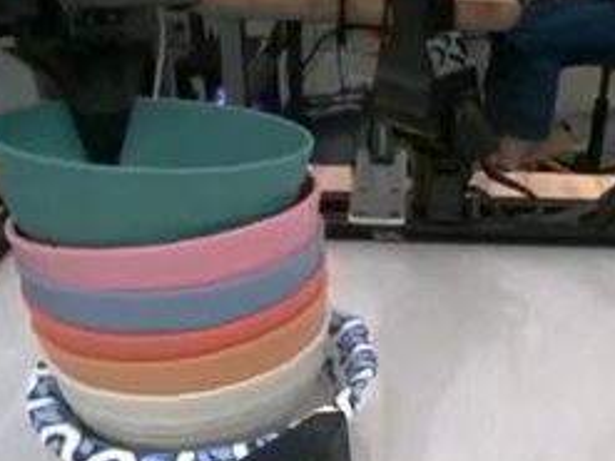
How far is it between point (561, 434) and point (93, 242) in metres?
0.321

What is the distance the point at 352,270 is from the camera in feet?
2.464

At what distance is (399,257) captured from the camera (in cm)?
77.5

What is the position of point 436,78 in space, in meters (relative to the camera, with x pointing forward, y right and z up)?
(0.673, 0.109, 0.125)

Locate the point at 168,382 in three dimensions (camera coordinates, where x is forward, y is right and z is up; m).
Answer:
(0.410, -0.066, -0.075)

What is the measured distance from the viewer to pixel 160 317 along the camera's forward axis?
0.395 m

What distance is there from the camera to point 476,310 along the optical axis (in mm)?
676

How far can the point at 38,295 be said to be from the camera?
42.2 centimetres

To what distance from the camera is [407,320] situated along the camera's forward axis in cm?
66.6

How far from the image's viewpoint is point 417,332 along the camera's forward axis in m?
0.648

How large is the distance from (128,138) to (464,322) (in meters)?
0.317

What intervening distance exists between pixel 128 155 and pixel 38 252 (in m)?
0.094

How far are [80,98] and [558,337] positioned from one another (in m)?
0.399

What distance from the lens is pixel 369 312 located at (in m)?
0.676

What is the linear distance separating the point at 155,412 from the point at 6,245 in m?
0.436

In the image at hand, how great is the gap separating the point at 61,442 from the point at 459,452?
0.235 meters

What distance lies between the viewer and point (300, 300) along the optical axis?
423mm

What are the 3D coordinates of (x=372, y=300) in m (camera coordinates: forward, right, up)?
(0.699, 0.058, -0.061)
